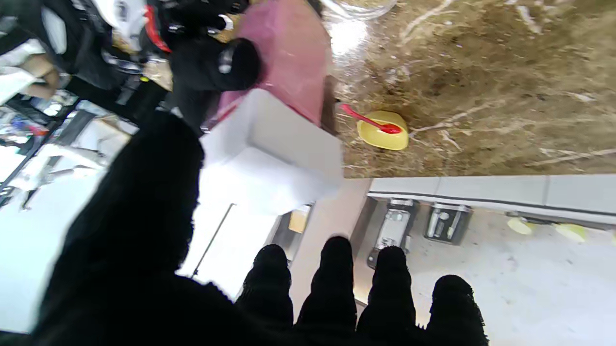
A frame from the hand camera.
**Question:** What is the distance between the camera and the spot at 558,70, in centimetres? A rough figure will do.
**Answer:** 30 centimetres

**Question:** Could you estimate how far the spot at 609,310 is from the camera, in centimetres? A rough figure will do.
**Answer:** 40 centimetres

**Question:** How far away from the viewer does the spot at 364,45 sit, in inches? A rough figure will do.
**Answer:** 15 inches

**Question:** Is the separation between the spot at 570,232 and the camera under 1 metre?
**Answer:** Yes

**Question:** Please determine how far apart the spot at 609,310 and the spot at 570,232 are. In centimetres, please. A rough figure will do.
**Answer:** 14 centimetres

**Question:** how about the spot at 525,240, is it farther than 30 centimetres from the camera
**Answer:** Yes

